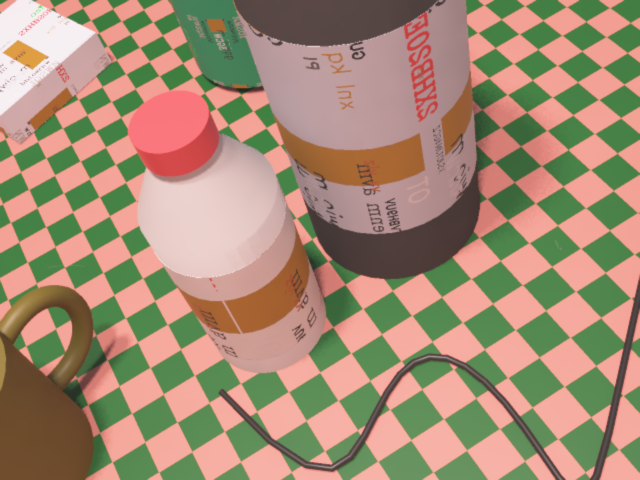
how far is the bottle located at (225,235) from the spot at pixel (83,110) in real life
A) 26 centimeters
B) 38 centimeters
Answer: A)
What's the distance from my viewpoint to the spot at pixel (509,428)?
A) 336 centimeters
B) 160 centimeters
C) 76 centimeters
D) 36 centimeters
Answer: D)
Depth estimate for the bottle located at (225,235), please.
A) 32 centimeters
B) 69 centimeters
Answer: A)
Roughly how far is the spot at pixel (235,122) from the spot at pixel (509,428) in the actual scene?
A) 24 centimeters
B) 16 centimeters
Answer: A)
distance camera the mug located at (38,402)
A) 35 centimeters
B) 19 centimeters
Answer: A)
